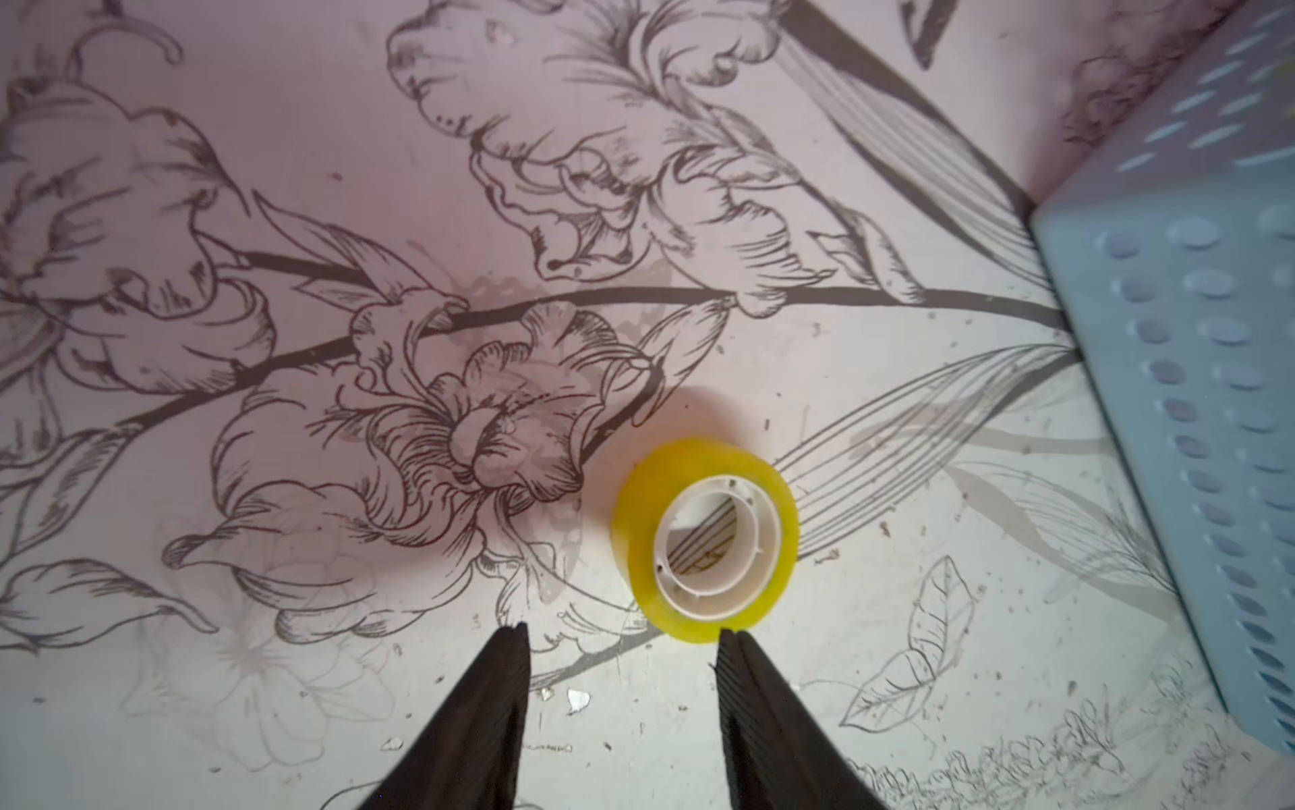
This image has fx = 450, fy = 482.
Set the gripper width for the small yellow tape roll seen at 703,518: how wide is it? The small yellow tape roll seen at 703,518: about 4.9 centimeters.
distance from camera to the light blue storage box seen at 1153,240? Estimated at 12.4 centimeters.
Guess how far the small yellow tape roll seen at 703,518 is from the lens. That's 13.3 centimeters.
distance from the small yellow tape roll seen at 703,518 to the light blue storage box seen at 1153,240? Somewhere around 14.2 centimeters.
